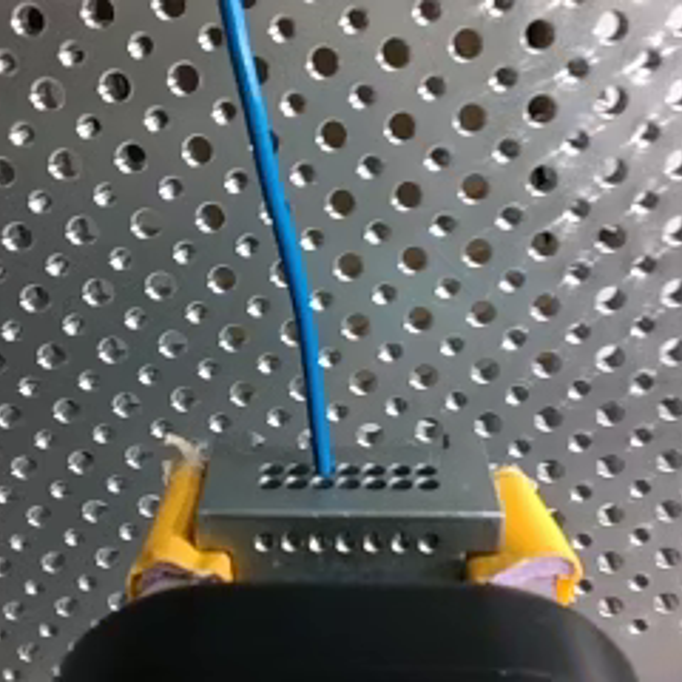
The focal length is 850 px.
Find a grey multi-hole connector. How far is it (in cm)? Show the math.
Pixel: (387, 521)
Opposite edges: (200, 514), (498, 514)
Size in pixels = 498 - 200 = 298 px
True size ≈ 4.3 cm
Depth = focal length · true size / size in pixels = 850 · 4.3 / 298 = 12.3 cm
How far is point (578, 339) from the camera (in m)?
0.275
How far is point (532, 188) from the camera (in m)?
0.256
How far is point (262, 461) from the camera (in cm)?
13.4
